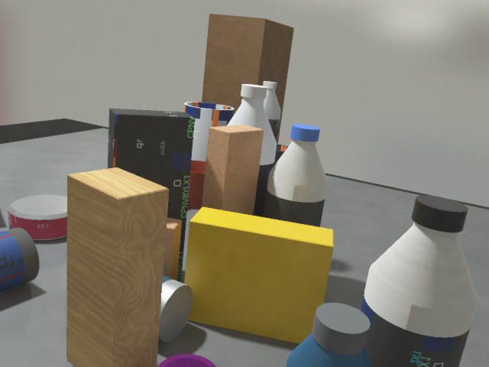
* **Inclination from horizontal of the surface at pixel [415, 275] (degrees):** 60
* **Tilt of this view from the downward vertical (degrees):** 74
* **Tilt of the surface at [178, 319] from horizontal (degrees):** 90
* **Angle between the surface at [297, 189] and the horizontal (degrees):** 90
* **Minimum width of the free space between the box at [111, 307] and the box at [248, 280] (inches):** 2.6
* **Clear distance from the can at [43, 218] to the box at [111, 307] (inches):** 8.3
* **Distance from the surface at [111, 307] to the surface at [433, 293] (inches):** 8.1
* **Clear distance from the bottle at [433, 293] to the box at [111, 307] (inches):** 5.6
